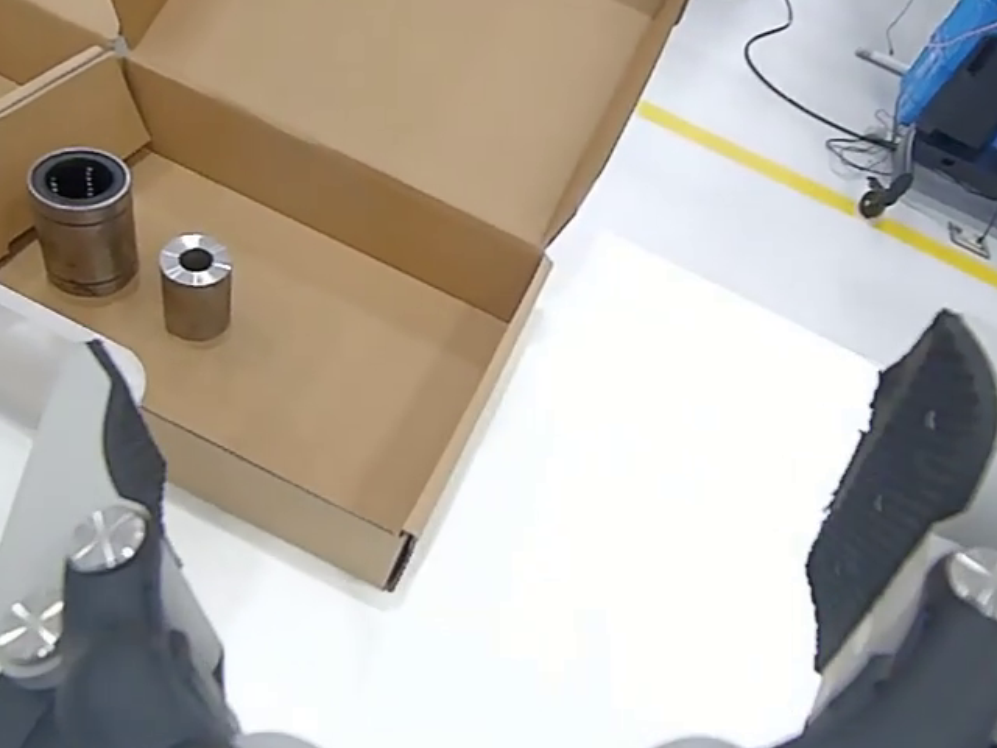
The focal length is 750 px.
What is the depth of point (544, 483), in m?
0.428
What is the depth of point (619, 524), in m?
0.423
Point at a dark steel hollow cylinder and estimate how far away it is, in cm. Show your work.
Position in the image: (81, 194)
Endpoints: (77, 148), (88, 295)
Span in the image = √((88 − 77)² + (295 − 148)²) = 147 px
True span ≈ 8.2 cm
Distance from the camera = focal length × true span / span in the image = 750 × 8.2 / 147 = 41.8 cm
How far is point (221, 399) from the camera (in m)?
0.411
